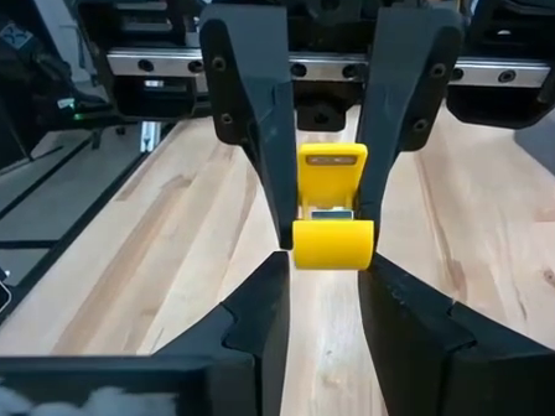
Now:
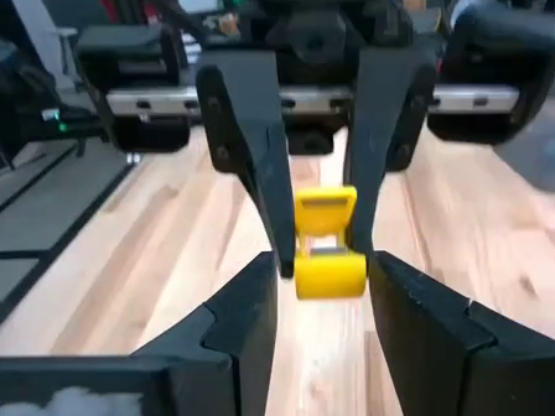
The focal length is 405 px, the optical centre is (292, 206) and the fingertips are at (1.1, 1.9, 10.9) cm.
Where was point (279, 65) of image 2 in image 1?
[290, 23]
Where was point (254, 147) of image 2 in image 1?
[258, 107]
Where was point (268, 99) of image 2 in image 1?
[275, 57]
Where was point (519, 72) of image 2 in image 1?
[551, 45]
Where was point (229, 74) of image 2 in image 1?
[235, 29]
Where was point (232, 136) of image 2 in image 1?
[236, 100]
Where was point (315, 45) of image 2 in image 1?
[330, 4]
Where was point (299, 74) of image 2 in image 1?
[311, 39]
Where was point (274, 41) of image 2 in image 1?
[286, 0]
